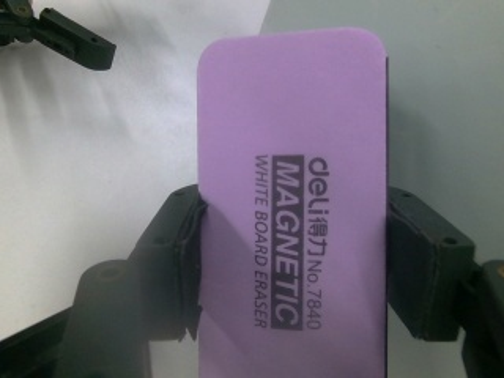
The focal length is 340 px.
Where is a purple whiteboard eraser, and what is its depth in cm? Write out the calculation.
Location: (292, 87)
Endpoints: (207, 203), (385, 203)
Span in the image = 385 − 207 = 178 px
Real span ≈ 4.5 cm
Distance = focal length × real span ÷ span in the image = 340 × 4.5 ÷ 178 = 8.6 cm
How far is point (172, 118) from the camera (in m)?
0.244
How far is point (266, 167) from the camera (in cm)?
8.9
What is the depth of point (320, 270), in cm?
8.6
